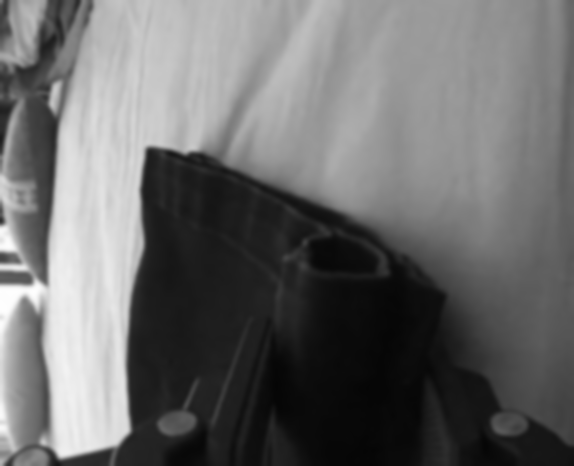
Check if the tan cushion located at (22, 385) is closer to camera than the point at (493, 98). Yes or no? No
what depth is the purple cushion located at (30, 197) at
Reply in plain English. 38.2 inches.
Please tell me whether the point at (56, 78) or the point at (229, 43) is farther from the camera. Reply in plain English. That would be the point at (56, 78).
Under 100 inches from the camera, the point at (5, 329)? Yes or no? Yes
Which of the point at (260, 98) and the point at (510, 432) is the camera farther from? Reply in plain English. Farther: the point at (260, 98)
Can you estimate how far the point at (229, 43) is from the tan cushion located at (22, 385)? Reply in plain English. I'd say 43.1 inches.
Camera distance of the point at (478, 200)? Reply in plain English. Approximately 4.6 inches.
